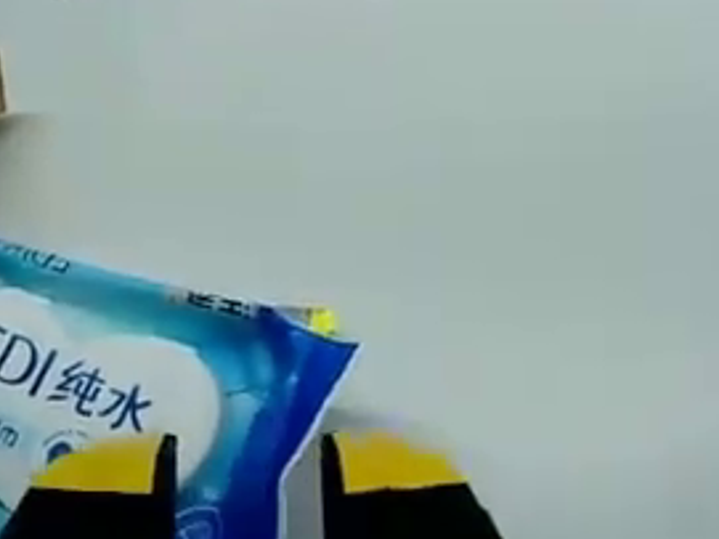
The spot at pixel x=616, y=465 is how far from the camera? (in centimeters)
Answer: 15.9 cm
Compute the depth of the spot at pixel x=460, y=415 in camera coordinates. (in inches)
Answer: 6.9 in
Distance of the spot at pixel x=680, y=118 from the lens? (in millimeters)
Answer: 233 mm
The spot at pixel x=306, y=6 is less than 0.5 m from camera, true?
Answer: yes
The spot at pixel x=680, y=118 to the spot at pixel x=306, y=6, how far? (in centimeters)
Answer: 23.0 cm
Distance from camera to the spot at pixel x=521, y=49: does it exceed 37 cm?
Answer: no
